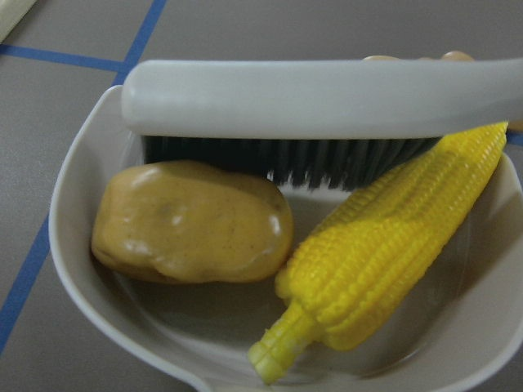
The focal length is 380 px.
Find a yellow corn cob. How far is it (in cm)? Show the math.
Location: (347, 277)
Endpoints: (334, 211), (418, 279)
Size in the image = √((418 - 334)² + (279 - 211)²) = 108 px
Actual size ≈ 4.8 cm
Distance from the camera = focal length · actual size / size in the image = 380 · 4.8 / 108 = 16.9 cm
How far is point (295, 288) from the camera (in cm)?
16.0
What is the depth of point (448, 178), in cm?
18.5
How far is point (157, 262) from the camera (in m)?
0.16
